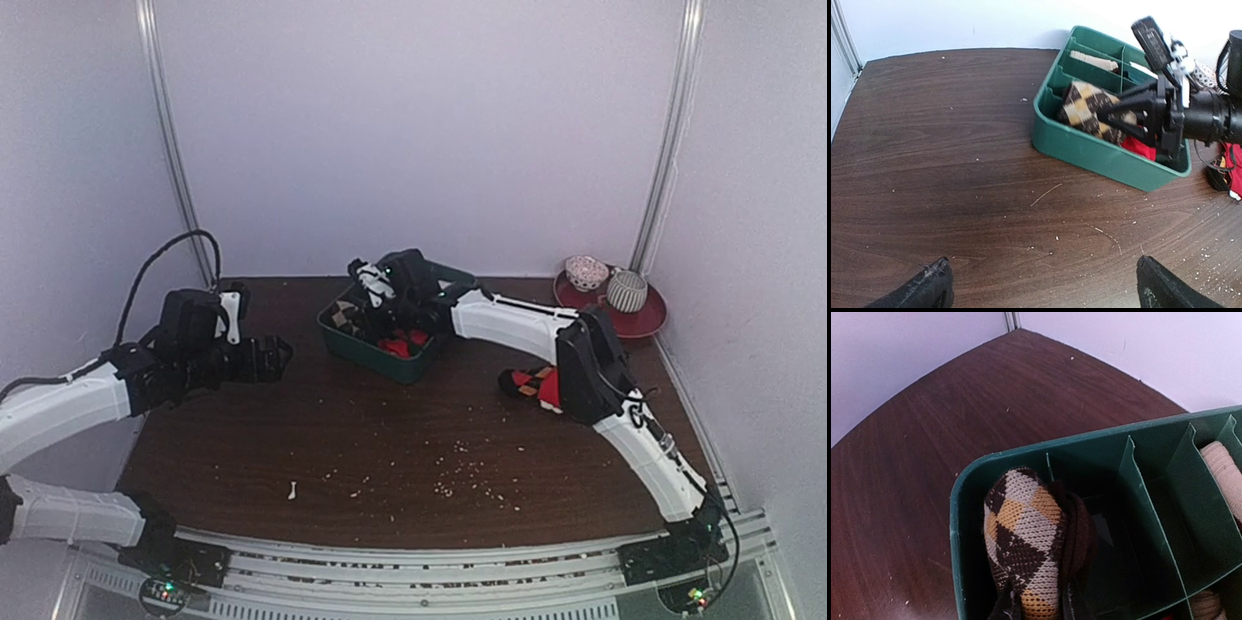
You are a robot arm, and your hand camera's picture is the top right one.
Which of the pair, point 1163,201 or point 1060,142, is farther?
point 1163,201

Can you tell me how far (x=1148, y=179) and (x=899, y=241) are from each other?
351 millimetres

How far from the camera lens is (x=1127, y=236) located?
0.910ft

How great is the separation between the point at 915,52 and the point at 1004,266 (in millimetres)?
488

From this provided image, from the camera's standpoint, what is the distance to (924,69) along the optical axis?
388 millimetres

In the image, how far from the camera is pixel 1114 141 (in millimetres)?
271

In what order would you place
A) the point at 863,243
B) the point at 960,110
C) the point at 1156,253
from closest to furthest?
the point at 863,243, the point at 1156,253, the point at 960,110

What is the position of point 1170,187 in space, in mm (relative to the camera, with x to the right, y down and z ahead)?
(240, 59, 334)

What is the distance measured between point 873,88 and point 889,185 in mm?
233

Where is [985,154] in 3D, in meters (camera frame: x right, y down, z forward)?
(-0.074, 0.000, 0.311)

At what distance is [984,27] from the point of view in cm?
42.2

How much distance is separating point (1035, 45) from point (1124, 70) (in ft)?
0.734

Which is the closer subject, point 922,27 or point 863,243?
point 863,243

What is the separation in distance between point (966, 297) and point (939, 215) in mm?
108

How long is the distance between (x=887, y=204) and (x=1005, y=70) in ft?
1.060

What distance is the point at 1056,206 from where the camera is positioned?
0.939 ft

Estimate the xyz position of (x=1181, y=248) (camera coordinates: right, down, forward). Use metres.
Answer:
(0.236, 0.152, 0.276)

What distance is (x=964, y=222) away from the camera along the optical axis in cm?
25.4

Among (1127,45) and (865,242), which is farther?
(1127,45)

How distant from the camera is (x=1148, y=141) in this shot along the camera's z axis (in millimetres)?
227

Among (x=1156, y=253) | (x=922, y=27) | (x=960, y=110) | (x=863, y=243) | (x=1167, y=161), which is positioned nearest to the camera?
(x=863, y=243)

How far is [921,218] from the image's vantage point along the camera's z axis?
0.806 ft

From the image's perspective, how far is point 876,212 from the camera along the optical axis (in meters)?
0.236
